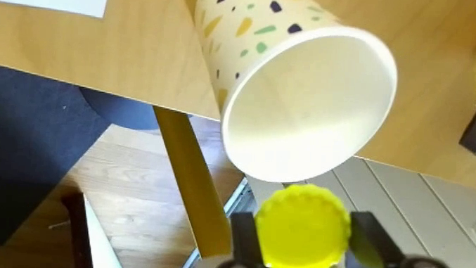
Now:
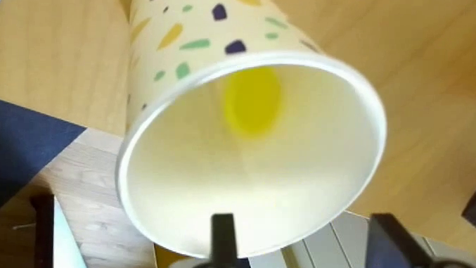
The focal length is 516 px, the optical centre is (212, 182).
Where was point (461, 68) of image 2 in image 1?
[448, 29]
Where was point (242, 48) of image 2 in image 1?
[299, 28]
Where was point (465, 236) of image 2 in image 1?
[467, 173]
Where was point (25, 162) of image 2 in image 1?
[54, 164]
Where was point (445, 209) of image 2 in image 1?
[447, 150]
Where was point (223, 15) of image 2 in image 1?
[278, 8]
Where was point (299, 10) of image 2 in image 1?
out of view
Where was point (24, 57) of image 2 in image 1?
[117, 56]
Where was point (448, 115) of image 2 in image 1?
[442, 69]
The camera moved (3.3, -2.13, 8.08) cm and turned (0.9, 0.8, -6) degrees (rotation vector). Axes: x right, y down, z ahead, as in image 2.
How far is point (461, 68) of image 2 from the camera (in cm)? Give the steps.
Same point in image 1: (448, 29)
Lens distortion: small
Without the rotation = (448, 29) rotated by (-0.9, -0.8, 6) degrees = (452, 64)
Disparity in x = 452 - 461 = -9 px, too small to triangulate
Depth: about 30.5 cm
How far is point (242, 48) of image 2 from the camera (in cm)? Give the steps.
Same point in image 1: (299, 28)
Lens distortion: small
Without the rotation = (299, 28) rotated by (-0.9, -0.8, 6) degrees = (306, 47)
Disparity in x = 306 - 242 = 64 px
Pixels from centre = 306 - 212 = 94 px
Depth = (focal length * move right - pixels from centre * move ahead) / disparity = (516 * 3.3 - 94 * 8.08) / 64 = (1702.8 - 759.52) / 64 = 943.28 / 64 = 14.7 cm
